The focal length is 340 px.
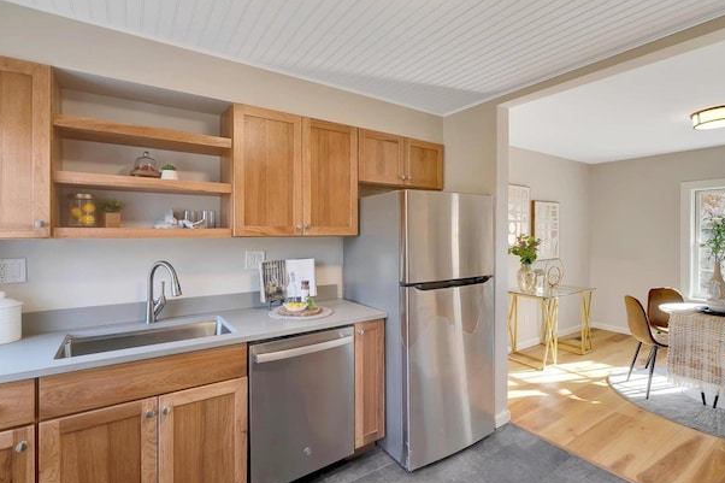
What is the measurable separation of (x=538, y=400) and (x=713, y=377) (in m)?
1.24

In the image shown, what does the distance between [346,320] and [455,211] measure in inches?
37.0

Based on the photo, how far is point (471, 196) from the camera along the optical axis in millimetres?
2184

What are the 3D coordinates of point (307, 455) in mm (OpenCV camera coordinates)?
(-294, 1154, 1838)

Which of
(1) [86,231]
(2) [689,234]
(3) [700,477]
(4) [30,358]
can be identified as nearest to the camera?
(4) [30,358]

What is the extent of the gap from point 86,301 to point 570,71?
3000mm

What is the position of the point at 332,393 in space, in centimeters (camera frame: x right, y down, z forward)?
(-16, 85, 192)

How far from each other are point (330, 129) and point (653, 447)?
9.63ft

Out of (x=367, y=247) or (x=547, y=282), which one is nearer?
(x=367, y=247)

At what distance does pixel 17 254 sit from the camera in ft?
5.38

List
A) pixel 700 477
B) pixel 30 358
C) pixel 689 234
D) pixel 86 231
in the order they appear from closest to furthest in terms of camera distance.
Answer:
pixel 30 358
pixel 86 231
pixel 700 477
pixel 689 234

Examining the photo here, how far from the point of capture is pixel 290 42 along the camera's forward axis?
181 centimetres

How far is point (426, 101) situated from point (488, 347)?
5.99 feet

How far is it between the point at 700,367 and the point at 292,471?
122 inches

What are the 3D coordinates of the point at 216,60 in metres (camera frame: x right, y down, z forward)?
(-0.81, -1.01, 1.93)

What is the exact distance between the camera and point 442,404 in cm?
209

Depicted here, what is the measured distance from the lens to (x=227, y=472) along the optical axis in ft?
5.36

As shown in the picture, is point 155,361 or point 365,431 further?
point 365,431

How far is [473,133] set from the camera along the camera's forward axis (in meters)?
2.58

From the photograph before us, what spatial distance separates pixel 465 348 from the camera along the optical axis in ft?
7.12

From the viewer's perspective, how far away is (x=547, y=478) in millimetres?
1923

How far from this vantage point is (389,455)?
2.13 meters
